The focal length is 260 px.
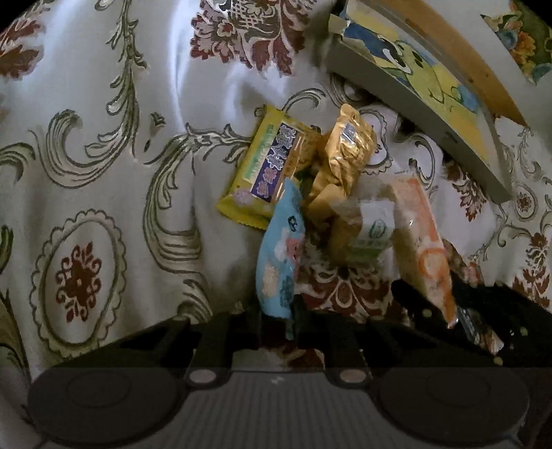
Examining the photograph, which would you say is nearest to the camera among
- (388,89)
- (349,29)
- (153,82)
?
(153,82)

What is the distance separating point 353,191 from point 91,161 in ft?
0.631

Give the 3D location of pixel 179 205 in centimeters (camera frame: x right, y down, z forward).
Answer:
(-5.8, -2.0, 14.1)

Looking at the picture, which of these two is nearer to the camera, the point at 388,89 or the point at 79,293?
the point at 79,293

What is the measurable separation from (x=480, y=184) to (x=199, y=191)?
36.8 cm

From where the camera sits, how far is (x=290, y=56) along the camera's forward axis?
21.1 cm

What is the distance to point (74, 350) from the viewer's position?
3.78 inches

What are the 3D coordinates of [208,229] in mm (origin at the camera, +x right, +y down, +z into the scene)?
(-44, -7, 158)

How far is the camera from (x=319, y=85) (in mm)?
235

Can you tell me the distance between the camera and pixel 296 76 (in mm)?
225

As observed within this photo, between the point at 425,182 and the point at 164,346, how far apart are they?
10.69 inches

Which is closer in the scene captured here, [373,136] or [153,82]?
[153,82]

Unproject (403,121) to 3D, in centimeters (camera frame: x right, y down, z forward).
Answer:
(15.0, -14.3, 25.7)

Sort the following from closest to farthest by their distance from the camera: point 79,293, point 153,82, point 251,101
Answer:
point 79,293, point 153,82, point 251,101

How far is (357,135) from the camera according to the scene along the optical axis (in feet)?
0.613

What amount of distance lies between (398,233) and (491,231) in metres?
0.264

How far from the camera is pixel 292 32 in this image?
195 mm

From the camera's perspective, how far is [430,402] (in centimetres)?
4.3

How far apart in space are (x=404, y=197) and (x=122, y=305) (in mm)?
200

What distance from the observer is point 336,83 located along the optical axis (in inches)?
9.37

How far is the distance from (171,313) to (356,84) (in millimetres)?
266

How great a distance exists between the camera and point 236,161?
17.9cm

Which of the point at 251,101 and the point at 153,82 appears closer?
the point at 153,82
